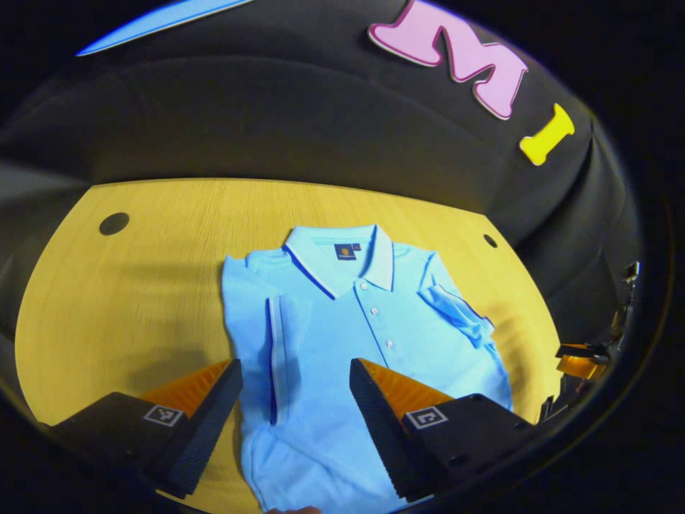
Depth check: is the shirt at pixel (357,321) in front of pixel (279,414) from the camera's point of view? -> No.
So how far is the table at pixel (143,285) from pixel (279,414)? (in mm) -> Close to 221 millimeters.
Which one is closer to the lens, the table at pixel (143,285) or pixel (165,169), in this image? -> The table at pixel (143,285), by the look of it.
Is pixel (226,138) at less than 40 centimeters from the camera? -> Yes.
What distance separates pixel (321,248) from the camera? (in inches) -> I'd estimate 12.7 inches.
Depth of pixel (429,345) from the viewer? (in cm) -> It's roughly 26.2 centimeters from the lens.
